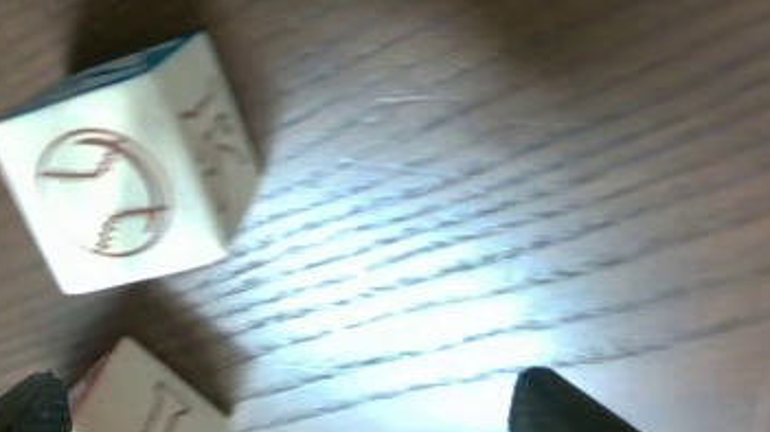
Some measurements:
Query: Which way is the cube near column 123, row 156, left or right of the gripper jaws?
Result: left
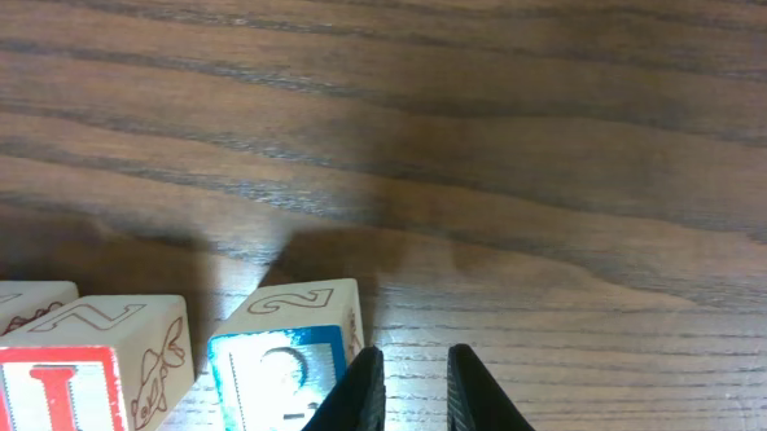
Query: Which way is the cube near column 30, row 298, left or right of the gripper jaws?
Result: left
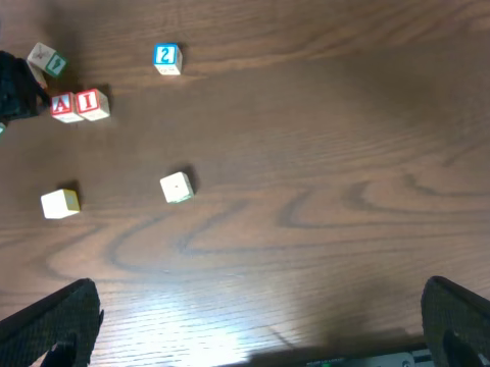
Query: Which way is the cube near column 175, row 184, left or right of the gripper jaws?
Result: left
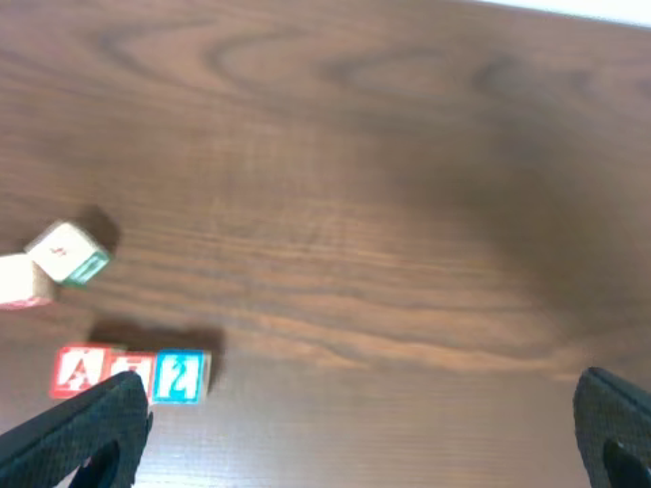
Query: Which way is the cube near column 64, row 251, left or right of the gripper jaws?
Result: left
